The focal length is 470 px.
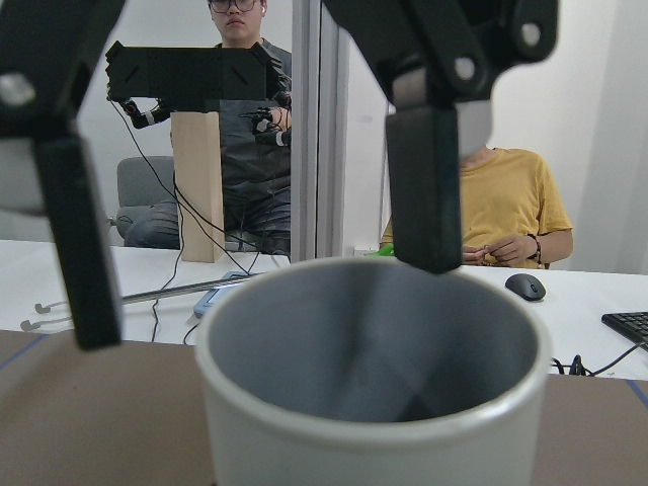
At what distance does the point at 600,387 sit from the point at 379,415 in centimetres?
55.2

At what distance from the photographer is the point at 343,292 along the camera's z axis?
0.509 feet

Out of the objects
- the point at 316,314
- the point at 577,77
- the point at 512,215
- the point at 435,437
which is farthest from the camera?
the point at 577,77

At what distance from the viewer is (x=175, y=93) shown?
3.787ft

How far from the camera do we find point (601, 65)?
7.341 ft

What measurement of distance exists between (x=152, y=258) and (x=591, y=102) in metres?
2.16

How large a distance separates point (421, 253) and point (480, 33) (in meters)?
0.06

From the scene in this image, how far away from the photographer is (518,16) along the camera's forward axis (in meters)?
0.12

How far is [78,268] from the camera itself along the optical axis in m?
0.10

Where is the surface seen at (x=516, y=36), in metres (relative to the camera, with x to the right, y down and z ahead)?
(0.048, -0.052, 0.118)

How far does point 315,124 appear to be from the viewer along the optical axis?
528 mm

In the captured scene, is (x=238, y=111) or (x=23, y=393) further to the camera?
(x=238, y=111)

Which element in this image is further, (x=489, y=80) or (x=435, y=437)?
(x=489, y=80)

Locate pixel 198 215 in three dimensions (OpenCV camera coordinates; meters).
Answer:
(-0.336, -0.070, 1.247)

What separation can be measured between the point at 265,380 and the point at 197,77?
112.0 centimetres

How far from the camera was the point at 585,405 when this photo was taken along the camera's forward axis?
549 millimetres

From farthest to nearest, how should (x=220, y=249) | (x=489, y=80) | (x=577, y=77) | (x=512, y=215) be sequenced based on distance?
(x=577, y=77) > (x=512, y=215) > (x=220, y=249) > (x=489, y=80)

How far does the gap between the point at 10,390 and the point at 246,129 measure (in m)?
1.15

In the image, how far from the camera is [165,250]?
1.37m

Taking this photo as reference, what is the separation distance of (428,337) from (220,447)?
2.93 inches

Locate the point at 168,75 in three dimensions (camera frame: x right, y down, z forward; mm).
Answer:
(-382, -405, 1142)

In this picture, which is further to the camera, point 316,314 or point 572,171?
point 572,171

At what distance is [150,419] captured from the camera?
1.668ft
